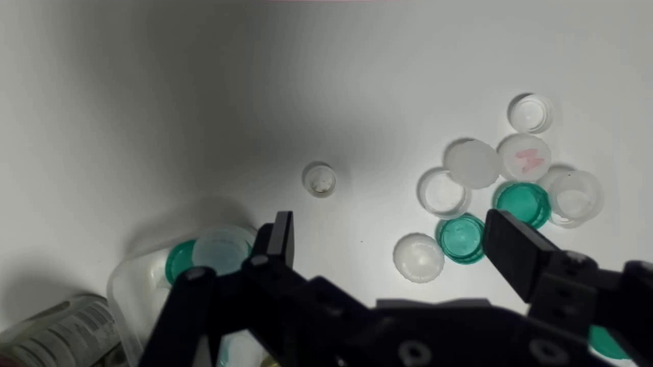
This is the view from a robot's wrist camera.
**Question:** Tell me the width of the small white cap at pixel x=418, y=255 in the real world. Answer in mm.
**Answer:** 43

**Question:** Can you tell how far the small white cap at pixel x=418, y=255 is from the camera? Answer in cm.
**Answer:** 29.4

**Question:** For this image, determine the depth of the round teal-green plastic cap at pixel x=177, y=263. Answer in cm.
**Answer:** 28.6

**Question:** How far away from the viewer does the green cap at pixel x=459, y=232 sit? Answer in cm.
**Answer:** 29.3

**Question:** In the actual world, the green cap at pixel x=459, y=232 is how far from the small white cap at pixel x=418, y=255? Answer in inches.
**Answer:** 1.5

